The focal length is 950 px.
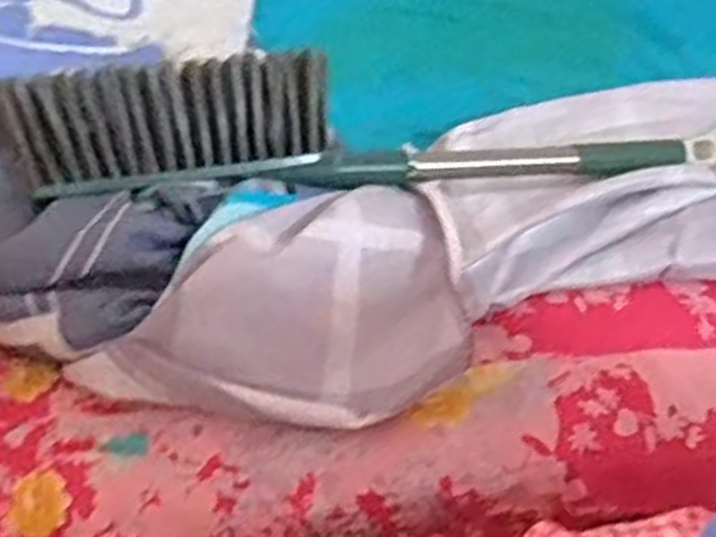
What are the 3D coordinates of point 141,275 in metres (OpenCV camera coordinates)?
(-0.123, 0.004, 0.547)

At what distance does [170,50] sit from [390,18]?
0.755ft

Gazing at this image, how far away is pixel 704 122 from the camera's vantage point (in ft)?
2.33

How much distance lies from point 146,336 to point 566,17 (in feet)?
1.73

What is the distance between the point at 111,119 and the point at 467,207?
22.9cm

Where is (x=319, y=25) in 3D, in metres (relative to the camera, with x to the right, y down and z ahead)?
(-0.034, -0.216, 0.846)

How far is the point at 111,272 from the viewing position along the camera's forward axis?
1.787ft

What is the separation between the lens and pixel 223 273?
53.8 centimetres

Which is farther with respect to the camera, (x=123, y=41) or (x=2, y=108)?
(x=123, y=41)

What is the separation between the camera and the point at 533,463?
1.732ft

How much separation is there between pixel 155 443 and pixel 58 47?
30.7 cm

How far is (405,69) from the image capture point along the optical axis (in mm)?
831

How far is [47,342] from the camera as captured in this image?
0.55 metres

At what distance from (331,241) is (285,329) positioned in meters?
0.06

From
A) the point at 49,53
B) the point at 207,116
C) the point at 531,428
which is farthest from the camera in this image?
the point at 49,53

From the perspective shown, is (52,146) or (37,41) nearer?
(52,146)

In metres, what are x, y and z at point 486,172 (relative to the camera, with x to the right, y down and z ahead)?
(0.087, -0.066, 0.648)

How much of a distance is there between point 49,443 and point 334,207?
21.2cm

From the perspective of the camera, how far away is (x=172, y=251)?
55.7 cm

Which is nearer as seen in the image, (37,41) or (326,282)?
(326,282)

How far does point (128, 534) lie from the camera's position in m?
0.51

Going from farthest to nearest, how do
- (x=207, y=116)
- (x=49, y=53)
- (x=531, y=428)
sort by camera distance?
(x=49, y=53) > (x=207, y=116) > (x=531, y=428)

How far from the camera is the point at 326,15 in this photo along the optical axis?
0.86m
